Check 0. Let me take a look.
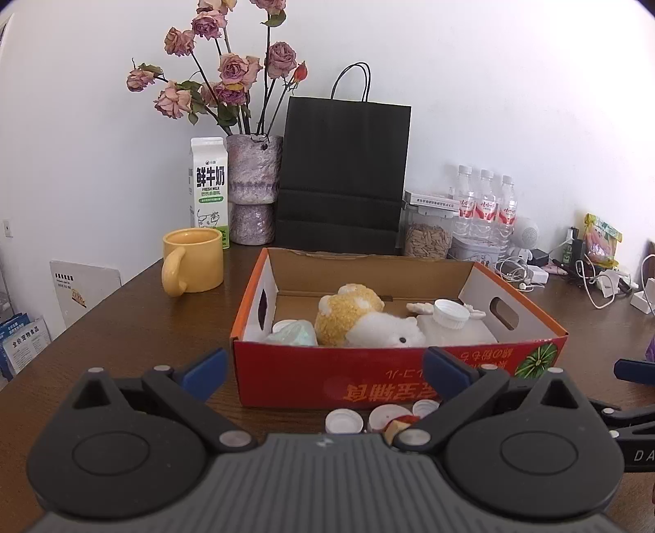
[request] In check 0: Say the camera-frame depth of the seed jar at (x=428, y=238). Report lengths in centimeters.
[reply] 61.5 cm
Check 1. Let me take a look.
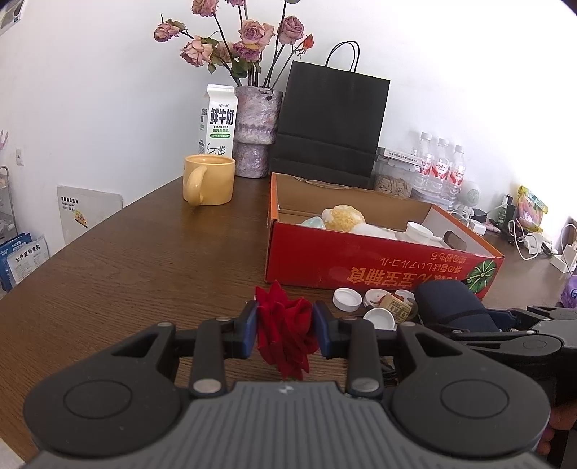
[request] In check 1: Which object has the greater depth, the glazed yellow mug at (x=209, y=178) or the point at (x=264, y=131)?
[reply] the point at (x=264, y=131)
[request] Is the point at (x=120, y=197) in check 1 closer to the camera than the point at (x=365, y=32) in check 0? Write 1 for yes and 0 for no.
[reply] 0
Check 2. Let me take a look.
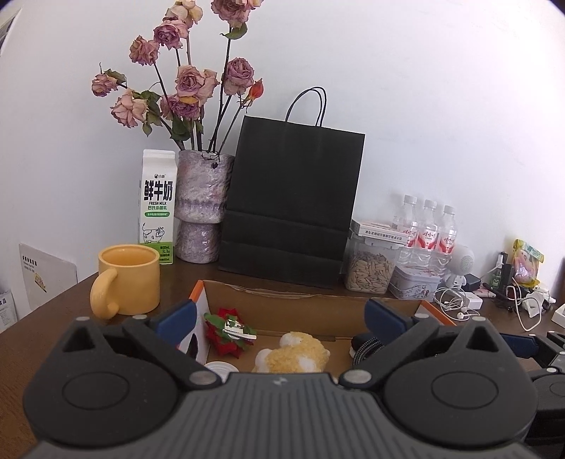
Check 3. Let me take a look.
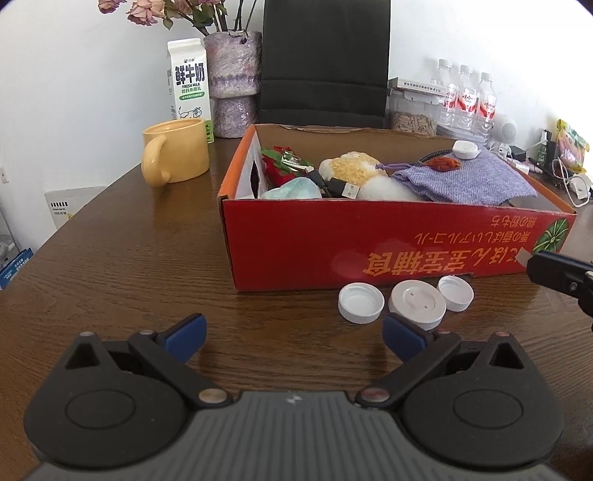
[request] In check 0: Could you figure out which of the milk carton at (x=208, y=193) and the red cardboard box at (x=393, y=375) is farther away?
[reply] the milk carton
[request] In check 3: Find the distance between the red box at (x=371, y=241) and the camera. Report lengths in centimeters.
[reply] 16.4 cm
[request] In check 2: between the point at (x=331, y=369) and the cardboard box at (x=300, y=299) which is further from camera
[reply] the cardboard box at (x=300, y=299)
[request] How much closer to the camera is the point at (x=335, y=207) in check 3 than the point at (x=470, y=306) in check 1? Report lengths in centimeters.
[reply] 7.6 cm
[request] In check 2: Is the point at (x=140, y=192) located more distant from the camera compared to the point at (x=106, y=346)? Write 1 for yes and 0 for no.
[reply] 1
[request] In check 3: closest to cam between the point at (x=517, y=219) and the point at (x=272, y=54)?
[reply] the point at (x=517, y=219)
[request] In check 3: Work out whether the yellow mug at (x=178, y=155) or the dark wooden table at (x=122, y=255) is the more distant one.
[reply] the yellow mug
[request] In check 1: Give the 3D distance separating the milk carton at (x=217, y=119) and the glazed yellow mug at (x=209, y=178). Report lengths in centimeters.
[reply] 22.5 cm
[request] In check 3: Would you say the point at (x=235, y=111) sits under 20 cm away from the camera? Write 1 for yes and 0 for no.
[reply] 0
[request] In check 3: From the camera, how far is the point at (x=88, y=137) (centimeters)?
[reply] 65.8 cm
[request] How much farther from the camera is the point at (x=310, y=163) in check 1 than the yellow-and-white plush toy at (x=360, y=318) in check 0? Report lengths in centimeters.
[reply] 36.0 cm
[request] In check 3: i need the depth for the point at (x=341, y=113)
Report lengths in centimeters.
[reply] 50.8 cm
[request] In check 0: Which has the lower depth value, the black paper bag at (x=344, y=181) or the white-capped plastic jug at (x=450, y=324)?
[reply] the white-capped plastic jug
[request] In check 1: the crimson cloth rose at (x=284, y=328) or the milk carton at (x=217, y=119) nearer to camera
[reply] the crimson cloth rose
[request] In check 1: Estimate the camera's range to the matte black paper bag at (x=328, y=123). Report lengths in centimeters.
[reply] 61.5 cm
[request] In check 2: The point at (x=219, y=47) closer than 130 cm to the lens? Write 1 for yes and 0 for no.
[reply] 1
